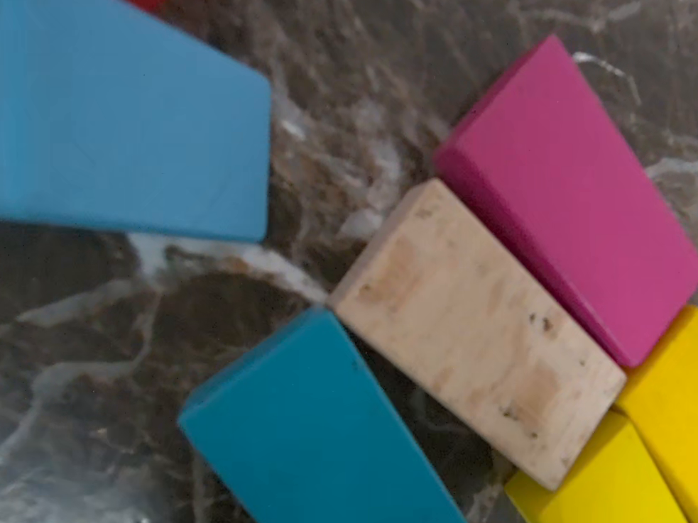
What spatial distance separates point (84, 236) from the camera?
0.09 meters

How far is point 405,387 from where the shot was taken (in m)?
0.10

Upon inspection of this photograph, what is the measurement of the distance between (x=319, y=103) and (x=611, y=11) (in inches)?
2.78

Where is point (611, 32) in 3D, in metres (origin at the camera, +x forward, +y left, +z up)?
(0.107, -0.061, 0.049)

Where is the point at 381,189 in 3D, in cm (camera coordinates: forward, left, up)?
(9.9, -0.7, 1.3)

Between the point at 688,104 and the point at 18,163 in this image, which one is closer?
the point at 18,163

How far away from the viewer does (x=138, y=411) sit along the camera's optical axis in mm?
92

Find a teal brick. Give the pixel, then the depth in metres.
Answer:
[330, 475], 0.081 metres

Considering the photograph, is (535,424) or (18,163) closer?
(18,163)

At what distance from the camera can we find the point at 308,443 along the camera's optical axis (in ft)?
0.26

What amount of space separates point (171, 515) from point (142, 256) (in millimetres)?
46

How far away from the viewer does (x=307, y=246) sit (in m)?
0.10

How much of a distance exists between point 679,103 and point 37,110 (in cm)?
12.8

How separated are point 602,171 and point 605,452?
56 millimetres

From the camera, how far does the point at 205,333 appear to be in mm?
93

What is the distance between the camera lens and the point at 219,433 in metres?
0.08

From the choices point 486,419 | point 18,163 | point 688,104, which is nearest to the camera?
point 18,163

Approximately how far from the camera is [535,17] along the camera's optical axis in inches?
4.07
